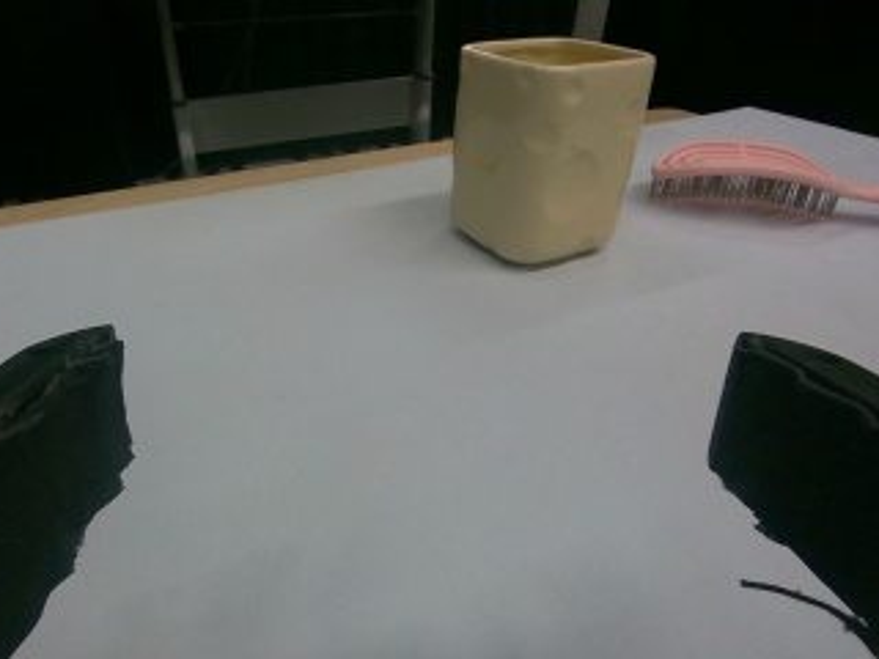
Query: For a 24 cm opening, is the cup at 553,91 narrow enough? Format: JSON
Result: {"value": true}
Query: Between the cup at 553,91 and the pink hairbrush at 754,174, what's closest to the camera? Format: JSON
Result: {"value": "cup"}
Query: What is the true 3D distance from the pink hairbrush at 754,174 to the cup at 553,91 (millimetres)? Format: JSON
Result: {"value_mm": 210}
